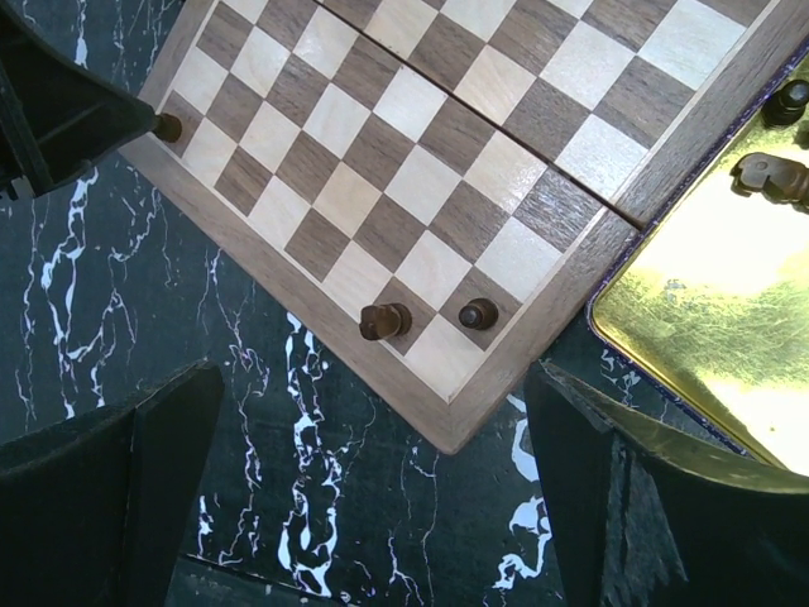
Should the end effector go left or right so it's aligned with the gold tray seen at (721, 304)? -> Right.
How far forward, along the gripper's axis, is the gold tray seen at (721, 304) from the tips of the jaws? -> 0.077 m.
